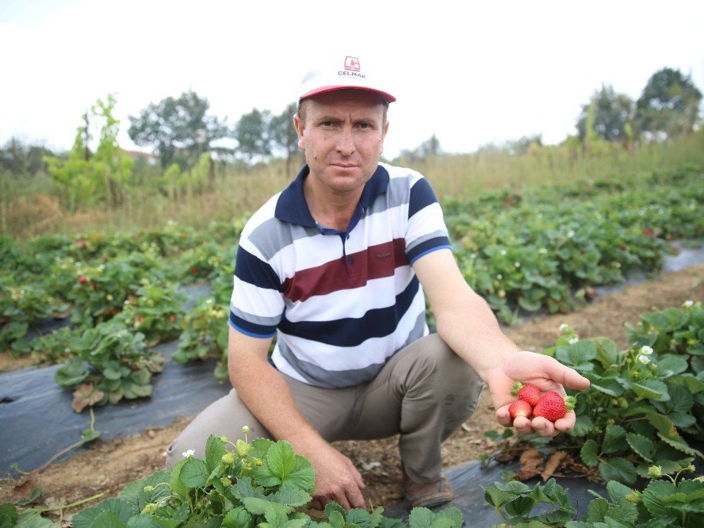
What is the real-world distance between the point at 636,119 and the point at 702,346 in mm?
31324

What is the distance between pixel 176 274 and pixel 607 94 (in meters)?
30.0

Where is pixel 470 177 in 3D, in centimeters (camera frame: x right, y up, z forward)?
(293, 214, 1142)

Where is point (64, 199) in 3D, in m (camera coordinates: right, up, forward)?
(-5.53, 1.25, 9.09)

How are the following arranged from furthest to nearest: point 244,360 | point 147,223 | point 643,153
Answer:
point 643,153
point 147,223
point 244,360

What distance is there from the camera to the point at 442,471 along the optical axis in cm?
216

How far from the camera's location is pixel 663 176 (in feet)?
37.3

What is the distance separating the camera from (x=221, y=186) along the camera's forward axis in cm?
880

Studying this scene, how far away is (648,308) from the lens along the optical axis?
4047 mm

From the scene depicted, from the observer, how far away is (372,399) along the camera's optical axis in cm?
196

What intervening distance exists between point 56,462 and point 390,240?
202 centimetres

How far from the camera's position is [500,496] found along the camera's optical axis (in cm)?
138

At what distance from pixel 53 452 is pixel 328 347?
1657 millimetres

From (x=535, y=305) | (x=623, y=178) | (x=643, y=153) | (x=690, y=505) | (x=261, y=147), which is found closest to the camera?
(x=690, y=505)

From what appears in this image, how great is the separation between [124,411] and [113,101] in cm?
812

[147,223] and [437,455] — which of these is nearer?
[437,455]

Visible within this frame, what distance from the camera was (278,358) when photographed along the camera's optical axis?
6.85 feet

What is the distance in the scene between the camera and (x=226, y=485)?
3.66 ft

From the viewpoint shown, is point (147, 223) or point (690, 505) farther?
point (147, 223)

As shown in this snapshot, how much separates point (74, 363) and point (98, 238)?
11.8 feet

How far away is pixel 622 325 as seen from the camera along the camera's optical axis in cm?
376

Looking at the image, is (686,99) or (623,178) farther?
(686,99)

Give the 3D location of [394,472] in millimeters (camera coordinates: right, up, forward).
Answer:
(211, -1031, 2303)
